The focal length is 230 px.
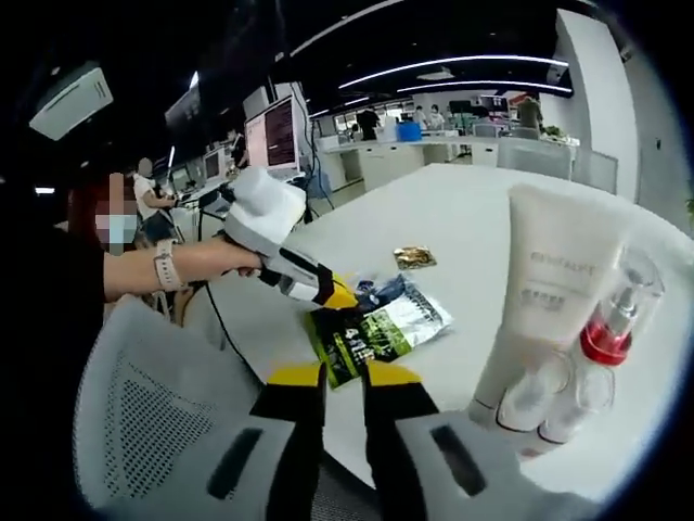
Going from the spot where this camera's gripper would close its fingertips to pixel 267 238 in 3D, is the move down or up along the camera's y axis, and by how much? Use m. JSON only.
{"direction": "up", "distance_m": 0.075}

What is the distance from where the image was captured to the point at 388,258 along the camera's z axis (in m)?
0.387

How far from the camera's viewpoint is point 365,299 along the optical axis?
303 millimetres

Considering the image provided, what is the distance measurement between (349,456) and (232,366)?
0.189 meters

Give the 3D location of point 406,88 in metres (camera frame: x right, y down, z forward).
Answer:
(1.500, -4.187, 4.288)

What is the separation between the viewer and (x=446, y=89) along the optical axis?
12.665 feet

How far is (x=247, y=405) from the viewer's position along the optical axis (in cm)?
19.8

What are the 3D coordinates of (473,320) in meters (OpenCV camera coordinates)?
(0.152, 0.072, 0.232)

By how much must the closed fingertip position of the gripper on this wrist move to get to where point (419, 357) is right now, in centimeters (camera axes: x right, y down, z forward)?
(6.5, 4.5, 8.4)

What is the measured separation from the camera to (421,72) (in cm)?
373.6

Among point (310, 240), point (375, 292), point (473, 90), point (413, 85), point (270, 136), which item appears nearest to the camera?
point (375, 292)

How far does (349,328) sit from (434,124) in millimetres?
5741

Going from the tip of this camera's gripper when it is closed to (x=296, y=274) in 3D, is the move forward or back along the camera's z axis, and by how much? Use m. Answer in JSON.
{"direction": "forward", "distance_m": 0.109}

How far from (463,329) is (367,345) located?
0.112 metres

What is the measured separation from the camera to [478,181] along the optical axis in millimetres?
670

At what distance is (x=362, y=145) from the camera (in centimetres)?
282.3

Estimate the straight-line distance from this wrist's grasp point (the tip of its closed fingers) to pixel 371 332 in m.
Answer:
0.130

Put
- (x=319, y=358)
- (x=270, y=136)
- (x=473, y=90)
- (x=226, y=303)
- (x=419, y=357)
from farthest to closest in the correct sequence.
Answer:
(x=473, y=90) > (x=270, y=136) > (x=226, y=303) > (x=319, y=358) > (x=419, y=357)

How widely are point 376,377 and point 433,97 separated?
6.007 m

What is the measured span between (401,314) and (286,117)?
22.70 inches

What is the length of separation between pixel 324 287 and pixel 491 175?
0.851 meters

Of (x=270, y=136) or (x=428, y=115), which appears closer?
(x=270, y=136)

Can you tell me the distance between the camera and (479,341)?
0.205m

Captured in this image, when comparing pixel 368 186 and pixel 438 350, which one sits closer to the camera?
pixel 438 350

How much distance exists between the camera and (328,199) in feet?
11.003

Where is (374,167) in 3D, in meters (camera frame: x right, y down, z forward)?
(0.401, -1.233, 2.875)
